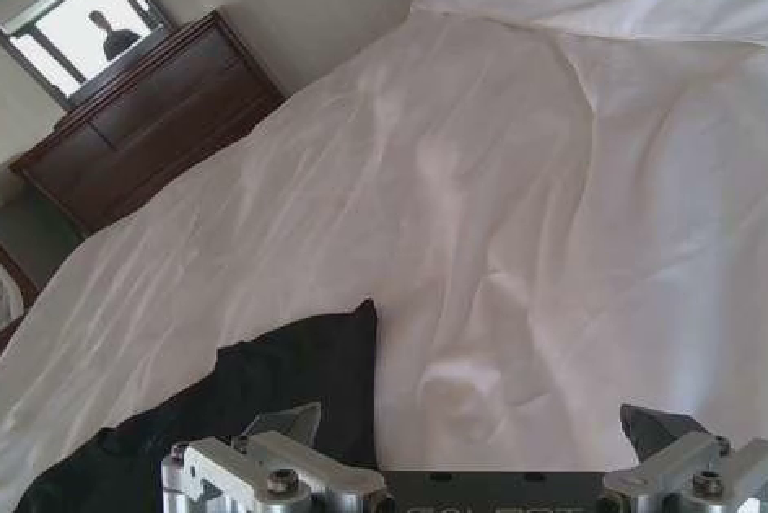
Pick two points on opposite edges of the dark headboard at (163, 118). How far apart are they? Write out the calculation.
Real size: about 112.0 cm
Edges: (54, 203), (249, 53)
Size in the image = sqrt((249 - 54)^2 + (203 - 53)^2) = 246 px
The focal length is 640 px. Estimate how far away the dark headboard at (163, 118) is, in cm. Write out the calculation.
Distance = focal length * real size / size in the image = 640 * 112.0 / 246 = 291.4 cm
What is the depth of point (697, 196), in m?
0.427
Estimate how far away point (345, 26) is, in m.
3.337
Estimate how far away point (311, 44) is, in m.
3.327
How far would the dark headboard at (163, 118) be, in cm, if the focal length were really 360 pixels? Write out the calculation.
Distance = focal length * real size / size in the image = 360 * 112.0 / 246 = 163.9 cm
